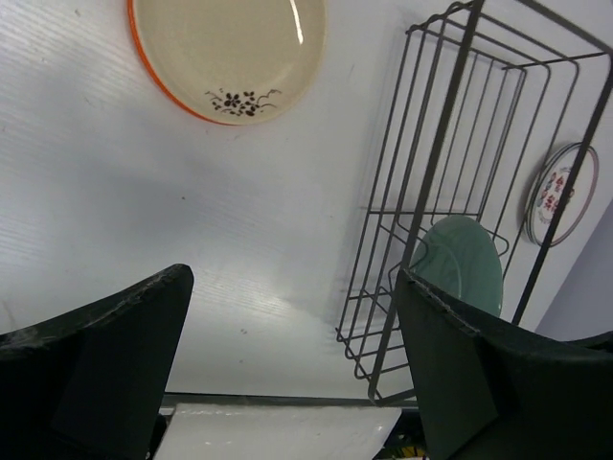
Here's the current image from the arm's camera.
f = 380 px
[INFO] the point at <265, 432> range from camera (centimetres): 48.6
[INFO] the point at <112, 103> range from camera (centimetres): 27.9
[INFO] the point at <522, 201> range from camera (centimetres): 60.6
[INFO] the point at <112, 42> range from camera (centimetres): 26.6
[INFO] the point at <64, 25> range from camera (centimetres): 25.0
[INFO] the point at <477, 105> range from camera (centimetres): 47.2
